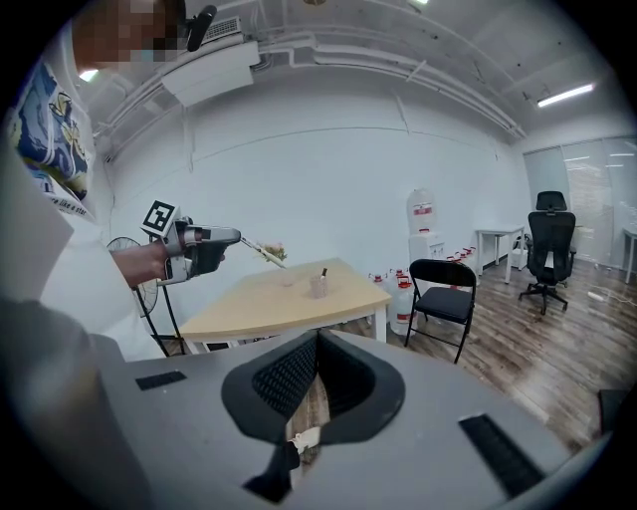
Could you estimate how far pixel [391, 151] is from the camera, in feet?
4.7 feet

Find the distance between pixel [391, 169] and the camera. Measure in feet.
4.7 feet

So how far away from us is pixel [195, 322] in this picture, in feet?
1.9 feet

distance pixel [195, 322] and pixel [344, 222]
Measure in feet.
4.7 feet

Distance of pixel [391, 169] relative to pixel [301, 201], in feet?
3.5 feet

Give me the range from the camera to pixel [301, 201]. Measure in feet.
4.7 feet

From the camera, how far is pixel [344, 222], in feet?
4.9 feet

